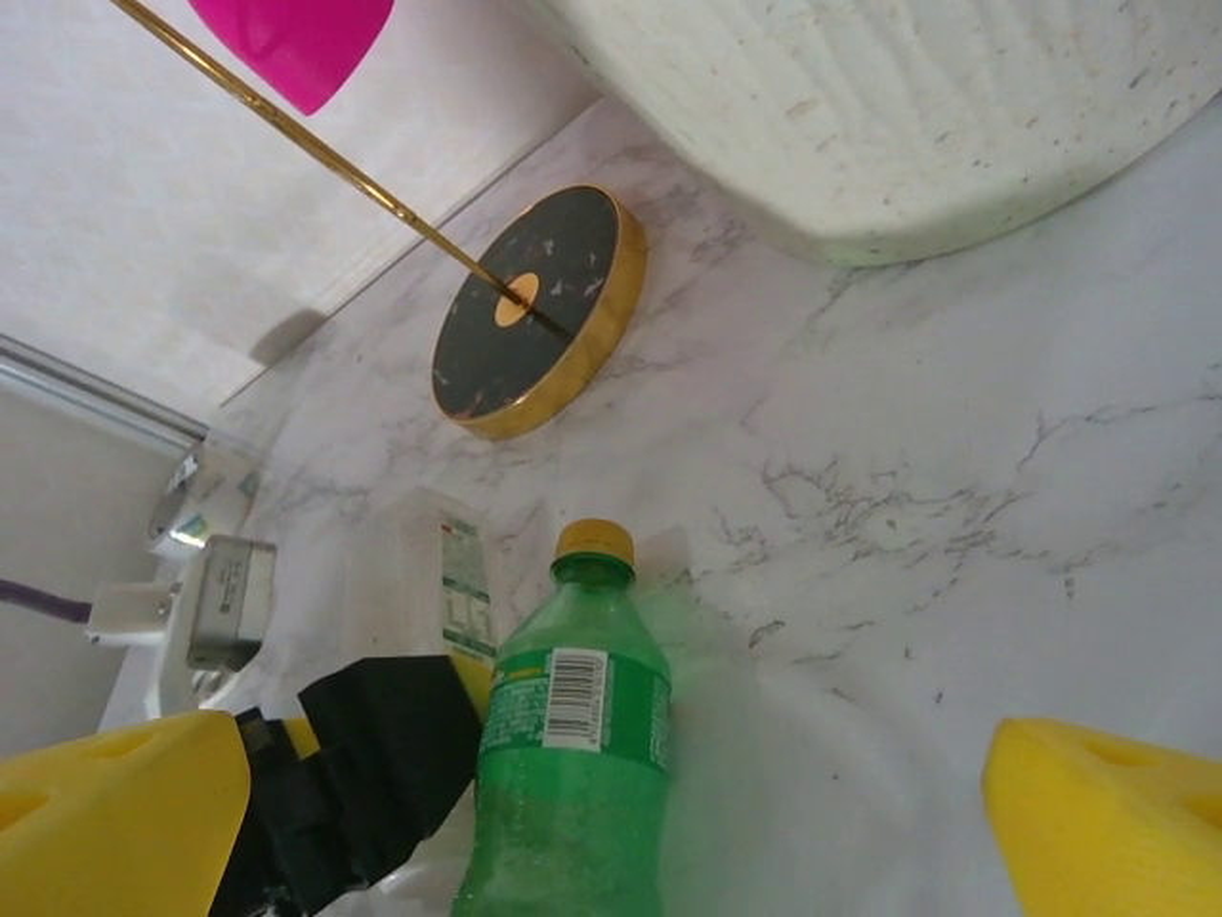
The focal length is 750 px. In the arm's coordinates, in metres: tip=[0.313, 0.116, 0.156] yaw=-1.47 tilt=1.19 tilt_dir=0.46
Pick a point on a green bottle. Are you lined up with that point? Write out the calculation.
Green bottle: pixel (569, 803)
Spot straight below the gripper: (1008, 874)
Gap right in the image ≈ -0.098 m
Gap up in the image ≈ 0.021 m
Image right, in the arm's axes = (cos(yaw), sin(yaw)) = (cos(-1.47), sin(-1.47)) = (0.101, -0.995)
Image up, in the arm's axes = (-sin(yaw), cos(yaw)) = (0.995, 0.101)
Move = gap right · image right + gap up · image up = -0.098 · (0.101, -0.995) + 0.021 · (0.995, 0.101) = (0.011, 0.100) m
Target = tip + move = (0.313, 0.116) + (0.011, 0.100) = (0.324, 0.216) m
Length of the move = √(0.011² + 0.100²) = 0.101 m
Lined up (within 0.02 m)? 0.101 ≥ 0.02, so no
